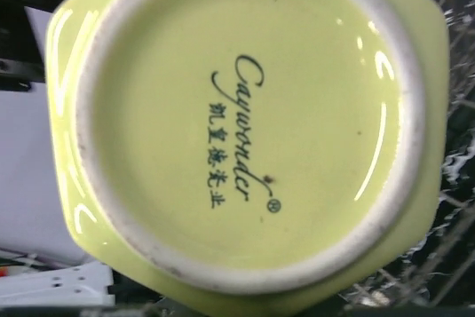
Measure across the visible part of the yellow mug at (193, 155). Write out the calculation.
Actual size ≈ 8.5 cm
Opposite edges: (55, 155), (442, 155)
Apparent size = 442 - 55 = 387 px
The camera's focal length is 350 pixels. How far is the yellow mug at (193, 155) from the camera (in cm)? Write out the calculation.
Depth = focal length * actual size / apparent size = 350 * 8.5 / 387 = 7.7 cm
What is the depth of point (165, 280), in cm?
7.4
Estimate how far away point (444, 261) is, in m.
0.394
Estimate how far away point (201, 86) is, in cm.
7.2
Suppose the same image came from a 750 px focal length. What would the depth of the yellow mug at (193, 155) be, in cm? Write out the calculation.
Depth = focal length * actual size / apparent size = 750 * 8.5 / 387 = 16.5 cm
